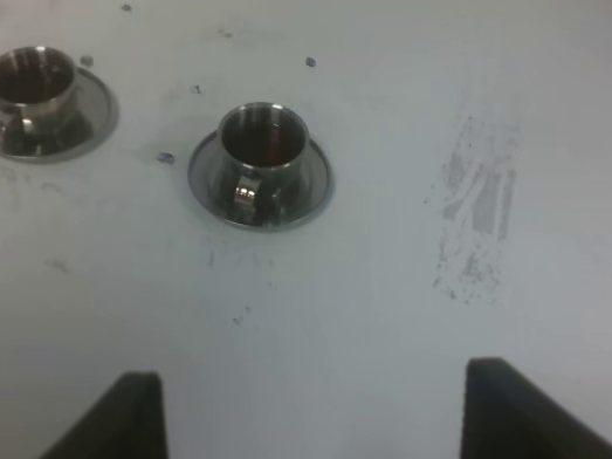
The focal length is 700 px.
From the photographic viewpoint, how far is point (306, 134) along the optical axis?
450 millimetres

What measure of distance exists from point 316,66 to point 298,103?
4.7 centimetres

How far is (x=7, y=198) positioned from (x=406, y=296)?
0.258 metres

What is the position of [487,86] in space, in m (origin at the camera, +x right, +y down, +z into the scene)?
(0.142, -0.112, 0.560)

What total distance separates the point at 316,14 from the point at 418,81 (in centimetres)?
11.0

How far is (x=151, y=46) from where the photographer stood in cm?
54.9

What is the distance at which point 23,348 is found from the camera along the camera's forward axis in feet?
1.253

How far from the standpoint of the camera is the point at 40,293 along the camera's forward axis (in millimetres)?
404

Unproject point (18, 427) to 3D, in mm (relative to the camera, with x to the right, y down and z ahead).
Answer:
(-42, 29, 102)

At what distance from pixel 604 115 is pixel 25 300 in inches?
17.11

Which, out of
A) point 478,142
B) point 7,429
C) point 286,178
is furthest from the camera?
point 478,142

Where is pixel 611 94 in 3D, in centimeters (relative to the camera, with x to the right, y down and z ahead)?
(23.9, -10.6, 56.8)

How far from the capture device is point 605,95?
0.566 m

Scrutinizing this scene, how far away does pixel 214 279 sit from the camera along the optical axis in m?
0.422

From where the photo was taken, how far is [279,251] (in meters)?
0.440

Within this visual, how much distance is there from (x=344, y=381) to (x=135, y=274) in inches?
5.45

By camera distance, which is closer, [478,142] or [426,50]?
[478,142]

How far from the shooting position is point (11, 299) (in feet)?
1.311

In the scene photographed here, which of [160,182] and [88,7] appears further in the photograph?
[88,7]

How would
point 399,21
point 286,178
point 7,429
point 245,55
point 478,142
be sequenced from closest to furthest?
point 7,429 < point 286,178 < point 478,142 < point 245,55 < point 399,21

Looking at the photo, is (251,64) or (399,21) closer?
(251,64)

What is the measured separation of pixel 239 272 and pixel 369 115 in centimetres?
17.2

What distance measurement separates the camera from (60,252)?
0.422 meters
